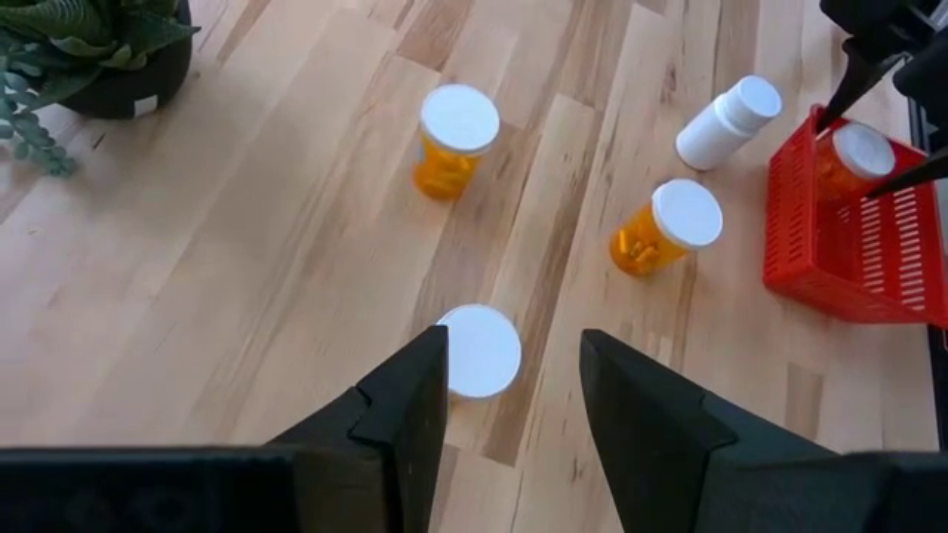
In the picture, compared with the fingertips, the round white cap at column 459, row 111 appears higher.
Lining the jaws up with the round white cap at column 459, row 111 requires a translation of 21 millimeters to the left and 48 millimeters up.
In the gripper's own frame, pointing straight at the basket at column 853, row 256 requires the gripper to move down.
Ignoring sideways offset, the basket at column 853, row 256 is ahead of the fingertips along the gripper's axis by 285 millimeters.
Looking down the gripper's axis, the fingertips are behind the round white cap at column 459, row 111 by 191 millimeters.
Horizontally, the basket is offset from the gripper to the right.
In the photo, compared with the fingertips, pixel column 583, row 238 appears higher.
